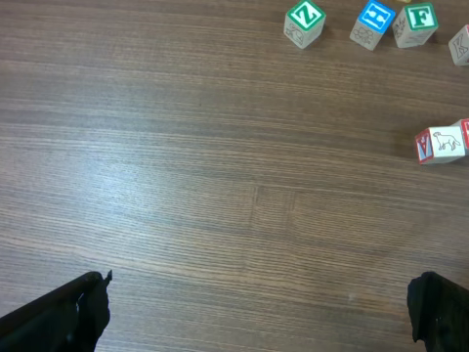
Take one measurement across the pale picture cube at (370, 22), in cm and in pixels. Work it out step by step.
Actual size ≈ 3.0 cm
Opposite edges: (360, 16), (384, 32)
Size in the image = √((384 - 360)² + (32 - 16)²) = 29 px
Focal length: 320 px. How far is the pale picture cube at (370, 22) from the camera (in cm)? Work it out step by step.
Distance from the camera = focal length × actual size / size in the image = 320 × 3.0 / 29 = 33.1 cm
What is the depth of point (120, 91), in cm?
33.6
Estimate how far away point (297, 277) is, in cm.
29.8
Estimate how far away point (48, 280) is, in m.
0.296
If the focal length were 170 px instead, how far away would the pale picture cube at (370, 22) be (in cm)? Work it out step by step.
Distance from the camera = focal length × actual size / size in the image = 170 × 3.0 / 29 = 17.6 cm
